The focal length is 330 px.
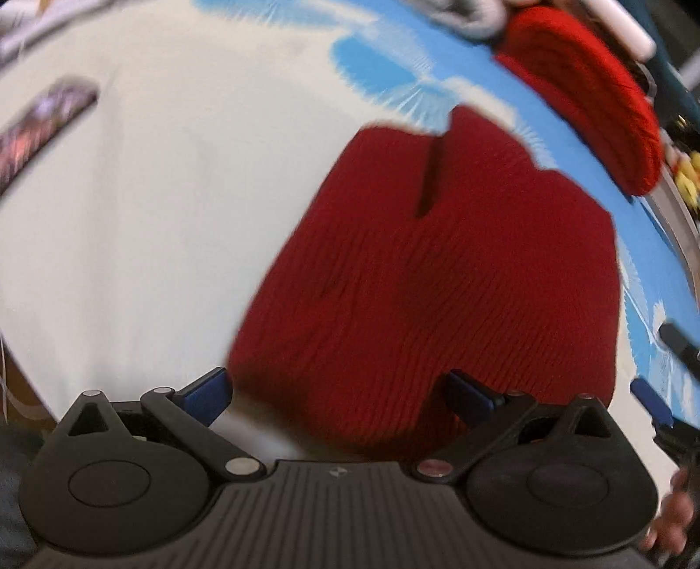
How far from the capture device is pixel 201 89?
24.5cm

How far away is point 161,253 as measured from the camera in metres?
0.182

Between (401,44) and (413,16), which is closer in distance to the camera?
(401,44)

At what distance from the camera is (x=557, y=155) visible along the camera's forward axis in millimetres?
503

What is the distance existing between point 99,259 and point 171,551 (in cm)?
19.4

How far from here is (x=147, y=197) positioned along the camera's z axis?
19.1cm

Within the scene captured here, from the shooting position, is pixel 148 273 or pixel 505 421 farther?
pixel 148 273

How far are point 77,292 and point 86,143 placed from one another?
0.133 metres

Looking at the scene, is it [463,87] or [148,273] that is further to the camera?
[463,87]

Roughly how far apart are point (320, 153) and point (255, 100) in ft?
0.282

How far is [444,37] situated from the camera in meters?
0.549

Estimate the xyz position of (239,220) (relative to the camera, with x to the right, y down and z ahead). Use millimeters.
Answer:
(-73, -43, 211)

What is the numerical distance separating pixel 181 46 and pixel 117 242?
258mm

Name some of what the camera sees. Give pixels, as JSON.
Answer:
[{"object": "dark red ribbed knit garment", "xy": [429, 280]}]

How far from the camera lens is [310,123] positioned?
27.1 cm

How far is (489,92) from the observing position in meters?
0.485

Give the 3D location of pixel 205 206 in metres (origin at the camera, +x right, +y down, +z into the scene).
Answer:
(-0.097, -0.053, 0.205)

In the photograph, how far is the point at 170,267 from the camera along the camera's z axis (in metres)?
0.181
